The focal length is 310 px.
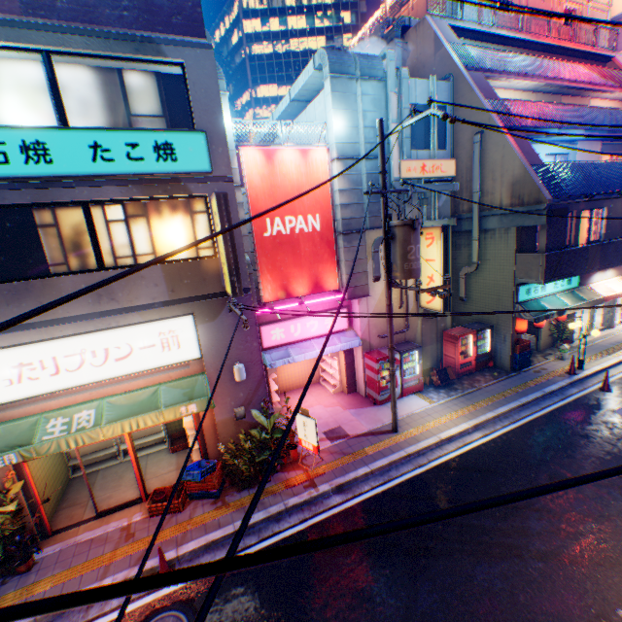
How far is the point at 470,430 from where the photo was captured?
1100 cm

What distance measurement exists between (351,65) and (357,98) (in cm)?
95

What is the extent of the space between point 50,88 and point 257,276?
273 inches

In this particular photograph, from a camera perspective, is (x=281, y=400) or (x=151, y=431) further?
(x=281, y=400)

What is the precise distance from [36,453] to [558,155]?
24.7 metres

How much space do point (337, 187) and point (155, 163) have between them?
5893mm

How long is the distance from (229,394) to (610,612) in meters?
9.19

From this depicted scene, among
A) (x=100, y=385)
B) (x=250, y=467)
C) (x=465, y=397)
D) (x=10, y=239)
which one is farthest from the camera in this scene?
(x=465, y=397)

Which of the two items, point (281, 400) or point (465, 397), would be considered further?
point (281, 400)

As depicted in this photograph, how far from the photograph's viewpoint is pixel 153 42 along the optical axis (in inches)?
279

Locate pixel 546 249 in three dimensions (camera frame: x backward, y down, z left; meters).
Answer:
(-12.36, -2.45, -9.37)

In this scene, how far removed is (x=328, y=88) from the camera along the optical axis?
1027cm

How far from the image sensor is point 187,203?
8469 mm

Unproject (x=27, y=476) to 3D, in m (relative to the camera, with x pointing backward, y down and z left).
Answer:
(-7.89, 4.20, 7.19)

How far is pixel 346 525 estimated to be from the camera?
314 inches

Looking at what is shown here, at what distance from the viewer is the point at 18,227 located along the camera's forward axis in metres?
7.22

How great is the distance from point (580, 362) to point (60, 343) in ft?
62.9

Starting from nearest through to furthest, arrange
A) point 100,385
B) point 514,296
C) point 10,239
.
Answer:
point 10,239
point 100,385
point 514,296

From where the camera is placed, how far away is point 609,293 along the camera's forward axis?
15453mm

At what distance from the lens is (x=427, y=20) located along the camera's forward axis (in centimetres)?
1495

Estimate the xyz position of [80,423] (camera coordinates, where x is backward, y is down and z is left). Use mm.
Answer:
(-7527, 2717, 5587)

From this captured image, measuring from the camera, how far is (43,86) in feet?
22.7

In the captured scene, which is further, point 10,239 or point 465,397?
point 465,397
